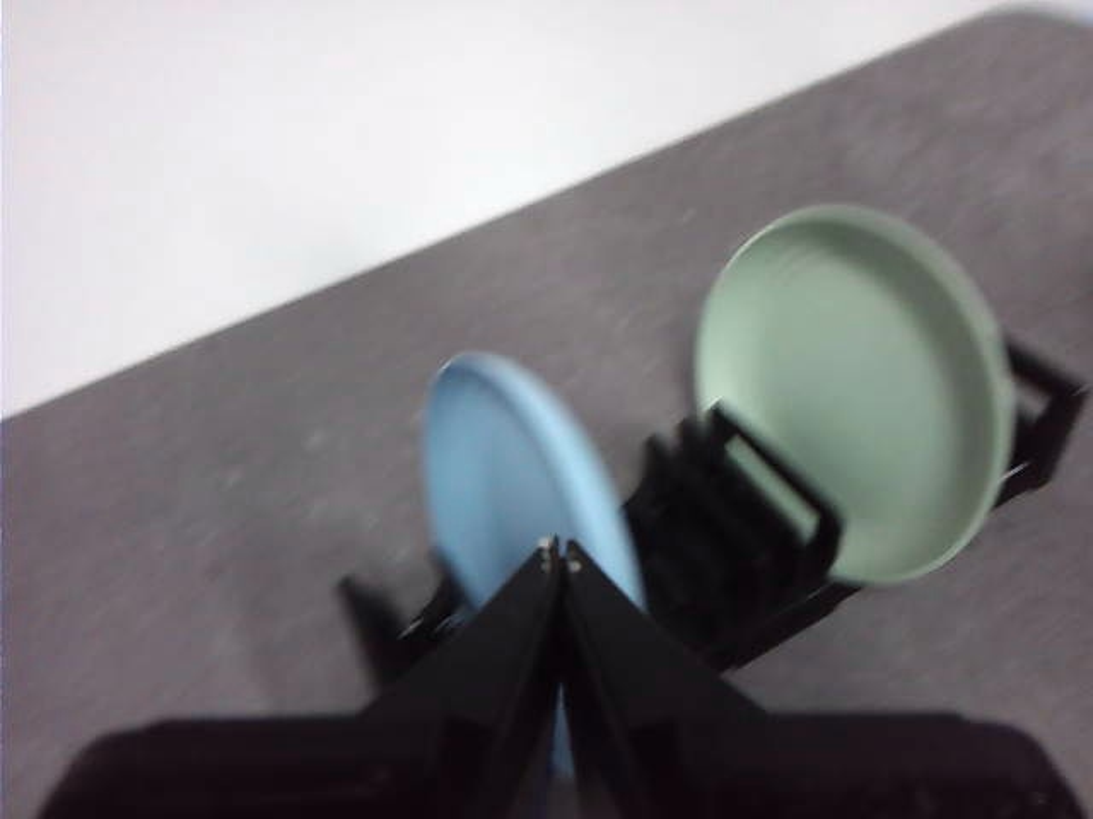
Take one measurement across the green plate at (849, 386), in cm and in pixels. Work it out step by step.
Physical size ≈ 19.9 cm
Opposite edges: (749, 238), (980, 528)
Apparent size = √((980 − 749)² + (528 − 238)²) = 371 px
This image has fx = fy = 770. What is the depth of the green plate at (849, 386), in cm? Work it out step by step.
Distance = focal length × physical size ÷ apparent size = 770 × 19.9 ÷ 371 = 41.3 cm
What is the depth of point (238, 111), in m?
0.642
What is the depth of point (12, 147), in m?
0.585
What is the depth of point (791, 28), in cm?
83.8
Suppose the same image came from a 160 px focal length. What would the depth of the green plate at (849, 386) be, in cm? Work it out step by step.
Distance = focal length × physical size ÷ apparent size = 160 × 19.9 ÷ 371 = 8.6 cm
